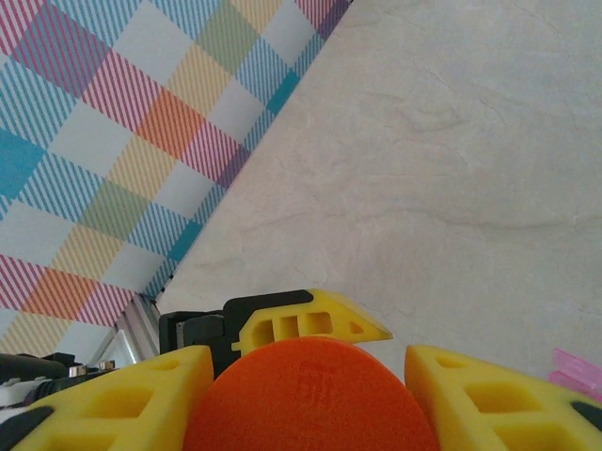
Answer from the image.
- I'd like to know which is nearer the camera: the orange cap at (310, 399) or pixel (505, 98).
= orange cap at (310, 399)
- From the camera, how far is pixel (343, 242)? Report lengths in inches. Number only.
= 18.0
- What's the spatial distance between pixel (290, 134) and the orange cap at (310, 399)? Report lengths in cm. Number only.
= 56.1
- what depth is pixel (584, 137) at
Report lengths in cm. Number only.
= 33.4
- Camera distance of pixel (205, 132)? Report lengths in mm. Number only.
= 662
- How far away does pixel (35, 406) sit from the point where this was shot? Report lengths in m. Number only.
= 0.065
